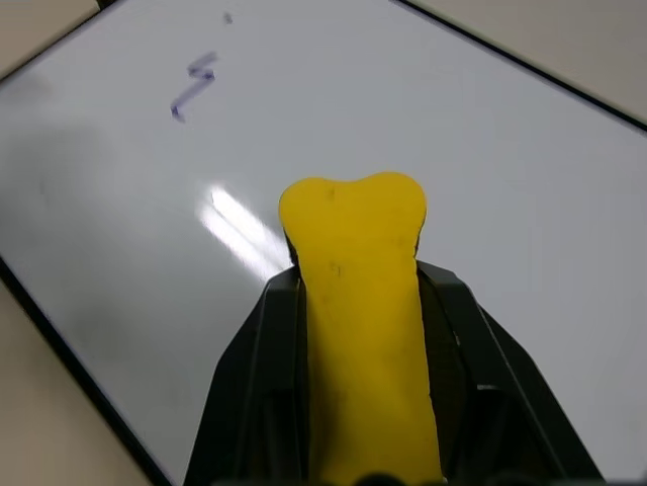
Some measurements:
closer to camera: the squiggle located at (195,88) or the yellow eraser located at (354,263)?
the yellow eraser

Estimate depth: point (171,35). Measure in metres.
about 0.185 metres

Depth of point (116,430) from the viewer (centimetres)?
about 12.4 centimetres

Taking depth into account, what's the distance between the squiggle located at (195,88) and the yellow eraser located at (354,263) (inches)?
about 5.0 inches

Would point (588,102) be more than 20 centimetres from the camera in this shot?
no

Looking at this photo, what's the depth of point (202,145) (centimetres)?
about 16.1 centimetres

